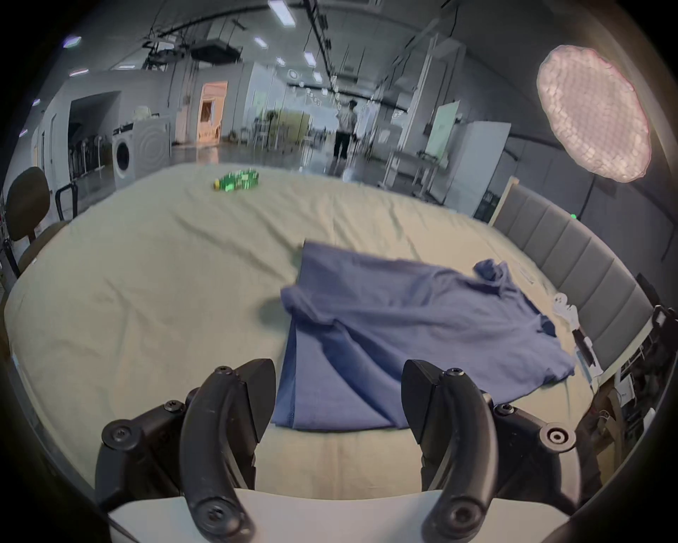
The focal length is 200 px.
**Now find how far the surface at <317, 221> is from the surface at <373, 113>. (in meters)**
7.112m

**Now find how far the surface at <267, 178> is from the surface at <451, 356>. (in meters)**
0.810m

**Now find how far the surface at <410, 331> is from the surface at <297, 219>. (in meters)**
0.349m

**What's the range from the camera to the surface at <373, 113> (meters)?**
5.247m

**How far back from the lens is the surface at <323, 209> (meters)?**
0.541m

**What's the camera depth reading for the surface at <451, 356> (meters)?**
0.244m

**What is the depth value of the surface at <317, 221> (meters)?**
0.471m

